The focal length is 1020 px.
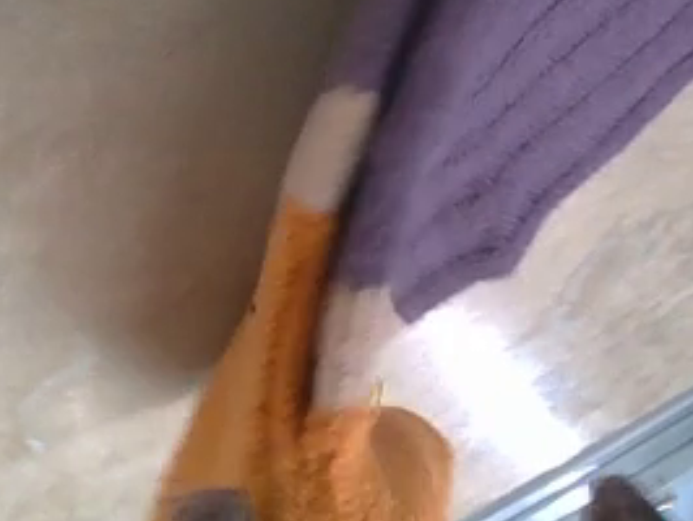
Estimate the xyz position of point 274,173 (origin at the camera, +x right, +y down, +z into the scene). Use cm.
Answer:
(-1.0, -1.2, 14.3)

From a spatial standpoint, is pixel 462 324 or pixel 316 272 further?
pixel 462 324

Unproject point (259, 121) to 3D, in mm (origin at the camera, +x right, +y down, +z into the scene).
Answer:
(-11, -18, 134)

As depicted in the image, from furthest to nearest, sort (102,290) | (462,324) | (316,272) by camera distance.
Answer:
(462,324)
(102,290)
(316,272)

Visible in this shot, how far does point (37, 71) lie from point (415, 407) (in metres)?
0.137

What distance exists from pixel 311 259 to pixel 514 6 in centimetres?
4.3

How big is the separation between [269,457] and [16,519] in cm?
6.2

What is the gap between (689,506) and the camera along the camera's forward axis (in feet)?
1.501

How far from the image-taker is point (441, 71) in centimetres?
11.9

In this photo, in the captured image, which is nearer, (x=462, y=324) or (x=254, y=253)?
(x=254, y=253)

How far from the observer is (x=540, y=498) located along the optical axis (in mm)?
334

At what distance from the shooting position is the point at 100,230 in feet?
0.433

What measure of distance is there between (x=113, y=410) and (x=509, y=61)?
0.266ft

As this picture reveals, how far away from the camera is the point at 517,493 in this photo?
0.315 meters

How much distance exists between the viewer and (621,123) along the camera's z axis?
167 mm

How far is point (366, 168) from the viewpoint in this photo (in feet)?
0.395

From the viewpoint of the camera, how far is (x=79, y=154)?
0.121 meters

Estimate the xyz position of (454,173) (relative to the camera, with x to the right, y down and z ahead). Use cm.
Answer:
(1.6, -1.3, 14.8)

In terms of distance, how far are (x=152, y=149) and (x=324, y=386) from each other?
3.6 centimetres

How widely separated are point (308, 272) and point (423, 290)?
4.7cm

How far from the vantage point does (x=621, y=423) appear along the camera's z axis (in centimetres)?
32.7

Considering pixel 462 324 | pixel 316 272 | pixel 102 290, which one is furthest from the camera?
pixel 462 324
